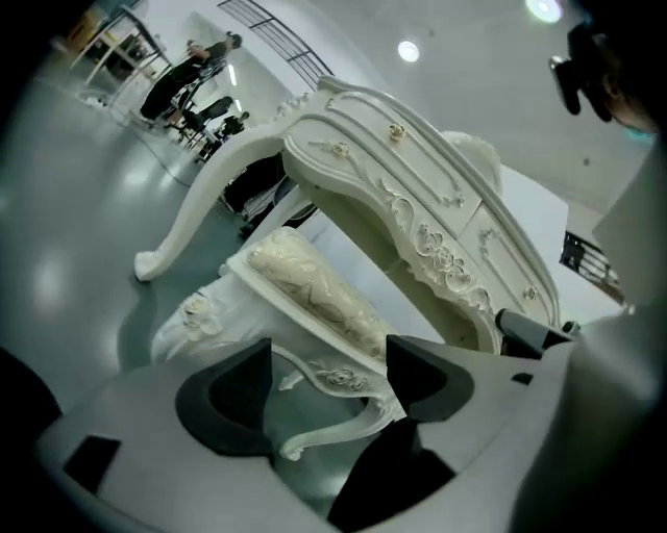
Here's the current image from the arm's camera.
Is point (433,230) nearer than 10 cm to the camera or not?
no
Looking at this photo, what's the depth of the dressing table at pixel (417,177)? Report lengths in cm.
Roughly 23.3 cm from the viewpoint.
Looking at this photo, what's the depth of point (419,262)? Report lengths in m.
The depth is 0.232 m.
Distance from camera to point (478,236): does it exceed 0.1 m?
yes
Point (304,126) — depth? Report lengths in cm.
25.2 cm, roughly.
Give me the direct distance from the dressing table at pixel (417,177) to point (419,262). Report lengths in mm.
It's about 148 mm.
